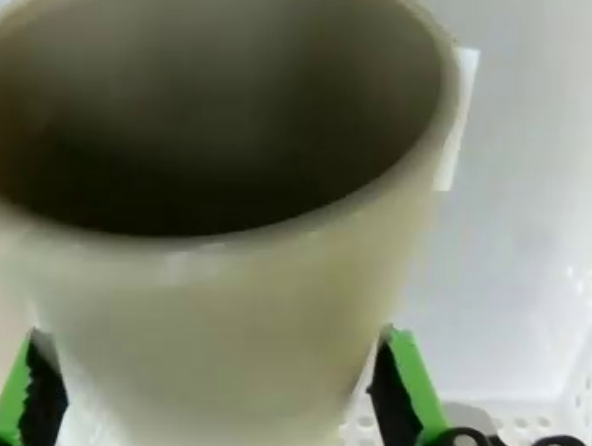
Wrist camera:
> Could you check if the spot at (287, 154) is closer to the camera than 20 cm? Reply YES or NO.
YES
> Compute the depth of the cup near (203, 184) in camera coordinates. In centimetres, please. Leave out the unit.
14.1
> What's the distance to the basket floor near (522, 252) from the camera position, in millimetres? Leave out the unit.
238
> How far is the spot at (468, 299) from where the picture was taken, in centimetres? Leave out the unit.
24.6
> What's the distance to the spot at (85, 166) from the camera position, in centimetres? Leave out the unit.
12.5
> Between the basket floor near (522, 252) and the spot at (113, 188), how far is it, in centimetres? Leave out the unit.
17.1
